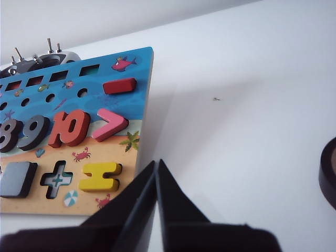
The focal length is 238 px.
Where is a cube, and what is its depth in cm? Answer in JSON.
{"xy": [17, 179], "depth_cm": 23.4}
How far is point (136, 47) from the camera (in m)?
0.481
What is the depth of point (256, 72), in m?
0.306
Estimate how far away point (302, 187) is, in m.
0.185
